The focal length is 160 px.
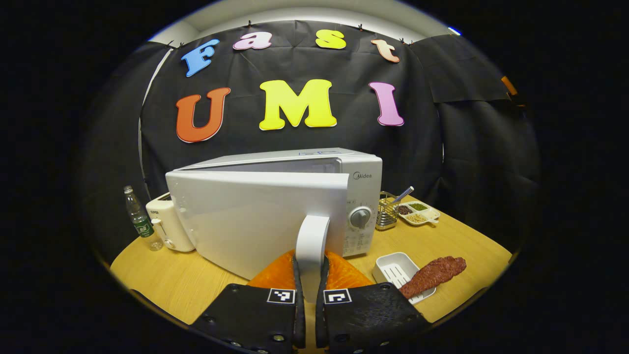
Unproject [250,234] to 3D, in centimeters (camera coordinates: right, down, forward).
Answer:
(-6.9, 7.0, 15.6)

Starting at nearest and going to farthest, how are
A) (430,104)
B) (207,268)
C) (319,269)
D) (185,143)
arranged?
1. (319,269)
2. (207,268)
3. (185,143)
4. (430,104)

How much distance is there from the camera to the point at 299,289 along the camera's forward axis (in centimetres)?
7.2

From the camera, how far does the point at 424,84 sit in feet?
2.02

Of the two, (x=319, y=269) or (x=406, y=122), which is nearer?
(x=319, y=269)

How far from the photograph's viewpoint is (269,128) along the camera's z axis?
0.62m

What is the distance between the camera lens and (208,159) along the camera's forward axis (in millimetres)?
574

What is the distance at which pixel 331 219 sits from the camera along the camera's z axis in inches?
5.09

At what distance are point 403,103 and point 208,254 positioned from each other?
3.387 ft

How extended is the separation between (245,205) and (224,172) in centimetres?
5.4

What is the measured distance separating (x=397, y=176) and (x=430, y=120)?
0.46 meters

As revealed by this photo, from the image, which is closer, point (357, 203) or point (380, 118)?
point (357, 203)

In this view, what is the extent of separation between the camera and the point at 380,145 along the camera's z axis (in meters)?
0.69

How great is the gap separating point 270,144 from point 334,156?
46.6cm

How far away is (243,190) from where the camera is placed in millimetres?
140

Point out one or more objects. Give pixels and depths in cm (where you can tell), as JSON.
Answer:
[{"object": "small white tray", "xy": [395, 270], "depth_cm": 22.6}, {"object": "microwave door", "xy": [245, 221], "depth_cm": 15.1}, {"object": "wooden counter", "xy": [467, 246]}, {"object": "clear plastic bottle", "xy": [140, 219]}, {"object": "wire holder", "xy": [386, 211]}, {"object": "white toaster", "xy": [167, 223]}]

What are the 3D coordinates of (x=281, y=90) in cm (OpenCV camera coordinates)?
(-14.2, -45.9, 60.0)

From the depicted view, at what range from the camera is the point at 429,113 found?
0.67 meters
